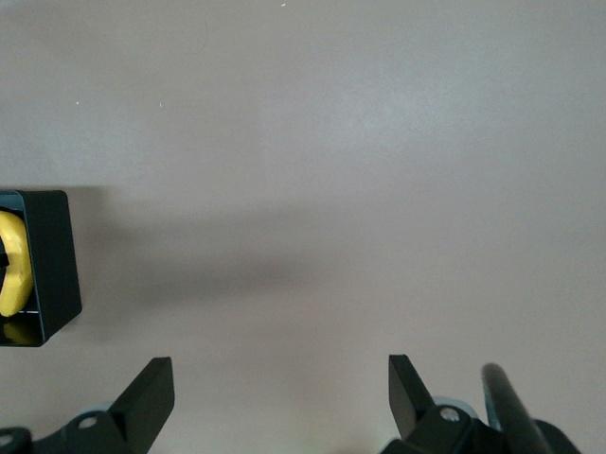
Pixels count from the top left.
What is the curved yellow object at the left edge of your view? A banana
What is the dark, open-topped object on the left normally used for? Holding or storing things
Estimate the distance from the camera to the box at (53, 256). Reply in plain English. Roughly 57.0 cm.
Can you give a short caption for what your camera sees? Banana in a dark box on a pale surface
